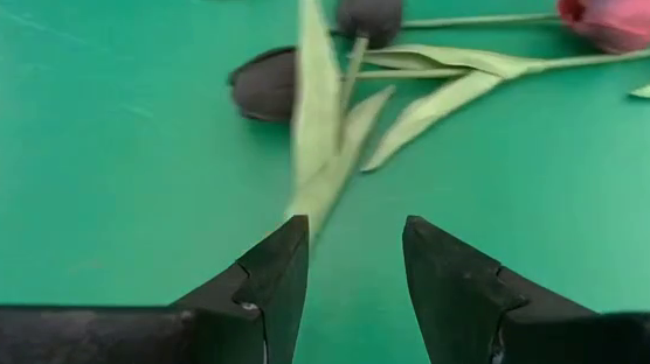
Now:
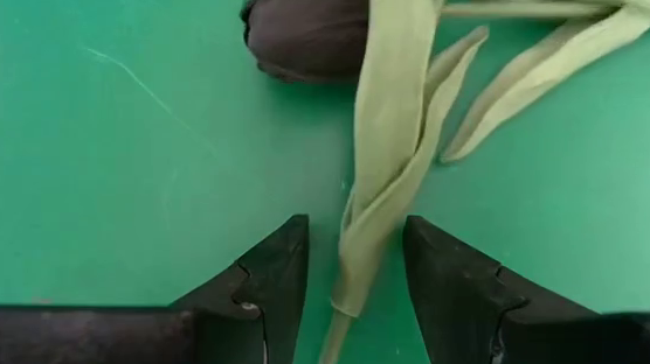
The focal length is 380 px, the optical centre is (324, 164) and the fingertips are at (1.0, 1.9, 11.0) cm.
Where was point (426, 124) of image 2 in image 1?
[344, 140]
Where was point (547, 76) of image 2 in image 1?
[428, 113]
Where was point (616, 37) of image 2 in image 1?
[473, 88]
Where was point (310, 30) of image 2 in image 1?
[269, 88]
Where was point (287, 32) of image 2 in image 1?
[255, 89]
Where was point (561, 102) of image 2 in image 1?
[445, 131]
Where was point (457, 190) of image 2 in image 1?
[375, 190]
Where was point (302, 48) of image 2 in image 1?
[264, 99]
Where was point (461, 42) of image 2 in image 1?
[376, 94]
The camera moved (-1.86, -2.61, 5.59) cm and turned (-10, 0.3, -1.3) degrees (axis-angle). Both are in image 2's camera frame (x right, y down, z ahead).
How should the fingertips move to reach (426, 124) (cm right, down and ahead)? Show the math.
Match in image 1: (344, 140)
Lens distortion: small
Without the rotation = (344, 140) rotated by (10, -0.3, 1.3) degrees = (344, 72)
Shift in x = 344 - 426 = -82 px
Pixels from centre = 344 - 324 = 20 px
Depth = (focal length · move right - pixels from centre · move ahead) / shift = (380 · (-1.86) - 20 · 5.59) / (-82) = (-706.8 - 111.8) / (-82) = -818.6 / (-82) = 10.0 cm
Right of the camera = (x - centre x) · depth / focal length = (426 - 324) · 10.0 / 380 = 2.7 cm
Down from the camera = (y - centre y) · depth / focal length = (124 - 164) · 10.0 / 380 = -1.1 cm
Offset = (right, down, depth) - fingertips = (2.7, -1.1, 10.0) - (1.0, 1.9, 11.0) = (1.7, -3.0, -1.0) cm
Is that point where the fingertips would close? no
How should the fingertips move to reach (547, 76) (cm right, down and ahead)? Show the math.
Match in image 1: (428, 113)
Lens distortion: small
Without the rotation = (428, 113) rotated by (10, -0.3, 1.3) degrees = (432, 46)
Shift in x = 432 - 547 = -115 px
Pixels from centre = 432 - 324 = 108 px
Depth = (focal length · move right - pixels from centre · move ahead) / shift = (380 · (-1.86) - 108 · 5.59) / (-115) = (-706.8 - 603.72) / (-115) = -1310.52 / (-115) = 11.4 cm
Right of the camera = (x - centre x) · depth / focal length = (547 - 324) · 11.4 / 380 = 6.7 cm
Down from the camera = (y - centre y) · depth / focal length = (76 - 164) · 11.4 / 380 = -2.6 cm
Offset = (right, down, depth) - fingertips = (6.7, -2.6, 11.4) - (1.0, 1.9, 11.0) = (5.7, -4.5, 0.4) cm
Is that point where the fingertips would close? no
